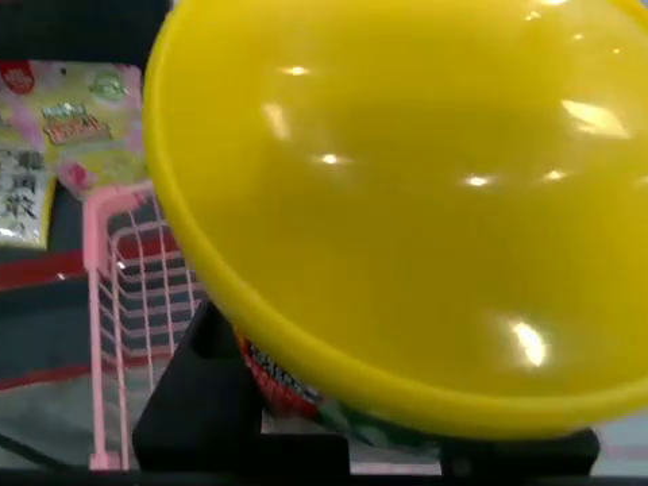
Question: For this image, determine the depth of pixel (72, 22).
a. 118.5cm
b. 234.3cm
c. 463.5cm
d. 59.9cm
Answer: d

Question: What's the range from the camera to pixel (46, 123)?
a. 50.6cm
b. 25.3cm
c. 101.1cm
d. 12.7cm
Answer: a

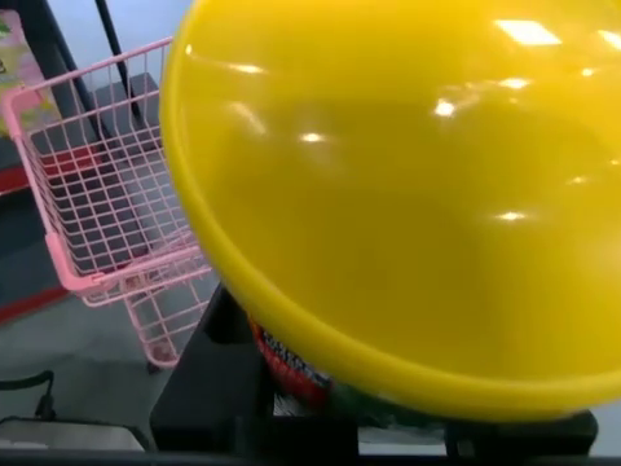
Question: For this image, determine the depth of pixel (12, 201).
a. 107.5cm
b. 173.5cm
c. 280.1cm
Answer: a

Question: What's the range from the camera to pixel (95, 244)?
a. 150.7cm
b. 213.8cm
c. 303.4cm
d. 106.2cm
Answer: d

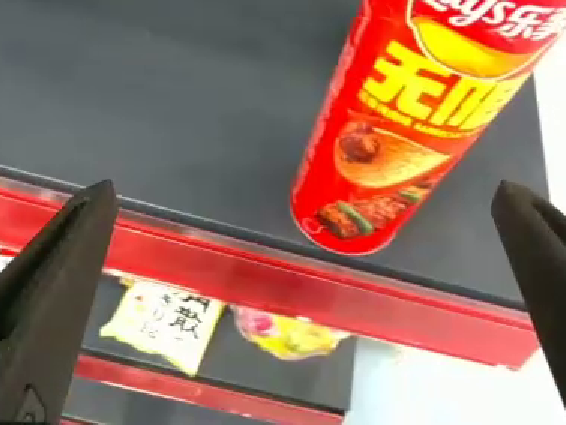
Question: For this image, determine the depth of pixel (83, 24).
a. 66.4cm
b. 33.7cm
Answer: b

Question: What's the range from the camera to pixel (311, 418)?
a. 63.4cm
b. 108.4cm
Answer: a

